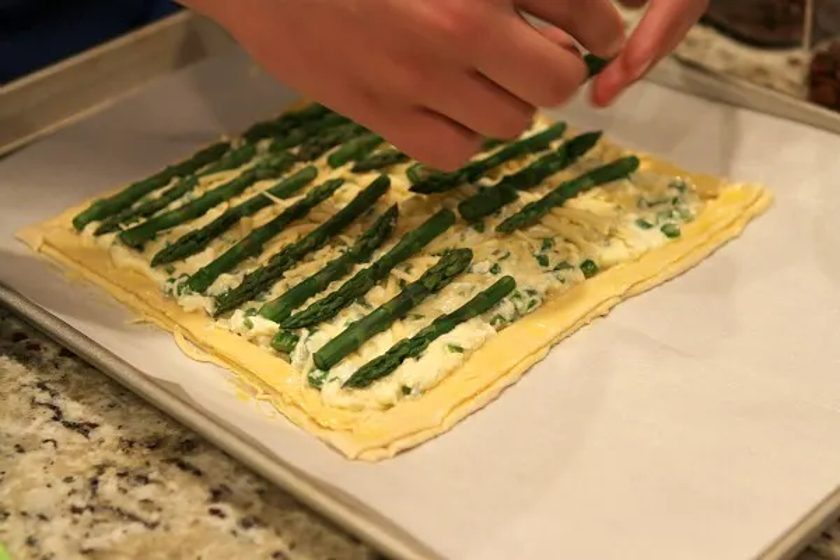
**Question:** In this picture, how far from the camera is the uncooked tart, in cm?
**Answer:** Roughly 80.1 cm.

